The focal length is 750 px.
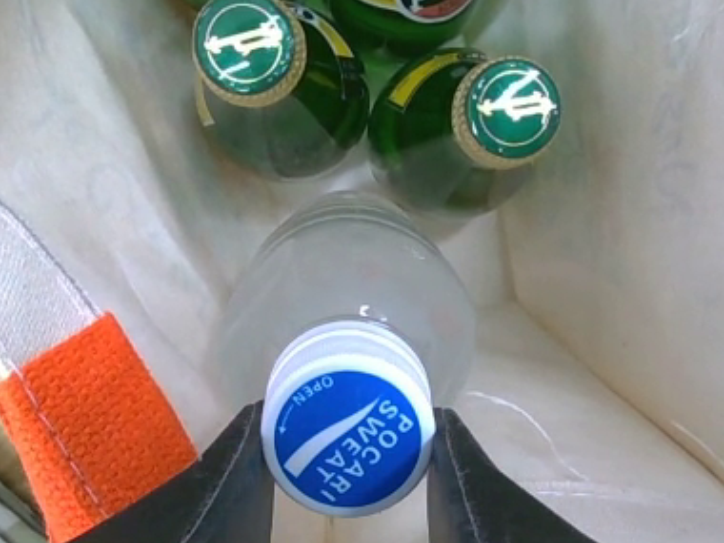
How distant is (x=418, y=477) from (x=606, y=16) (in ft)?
0.584

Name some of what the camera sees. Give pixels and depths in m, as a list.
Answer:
- blue cap (347, 427): 0.121 m

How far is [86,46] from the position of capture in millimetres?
231

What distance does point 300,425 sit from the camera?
121mm

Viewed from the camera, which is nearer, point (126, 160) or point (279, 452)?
point (279, 452)

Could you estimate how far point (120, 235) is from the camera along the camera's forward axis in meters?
0.192

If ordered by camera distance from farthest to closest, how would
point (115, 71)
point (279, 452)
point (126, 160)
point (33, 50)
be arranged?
point (115, 71)
point (126, 160)
point (33, 50)
point (279, 452)

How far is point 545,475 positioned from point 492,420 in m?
0.026

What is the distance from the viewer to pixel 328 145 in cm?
28.3

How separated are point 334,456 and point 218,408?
0.064m

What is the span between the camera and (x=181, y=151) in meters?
0.286

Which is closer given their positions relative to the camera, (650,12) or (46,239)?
(46,239)

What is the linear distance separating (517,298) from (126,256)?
221mm

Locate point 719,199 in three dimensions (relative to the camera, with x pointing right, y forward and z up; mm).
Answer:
(89, 184, 18)

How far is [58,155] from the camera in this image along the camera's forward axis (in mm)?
186

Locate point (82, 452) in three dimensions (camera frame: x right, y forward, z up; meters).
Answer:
(-0.052, 0.139, -0.034)

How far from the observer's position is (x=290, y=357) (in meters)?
0.129

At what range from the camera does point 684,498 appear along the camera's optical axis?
169 millimetres
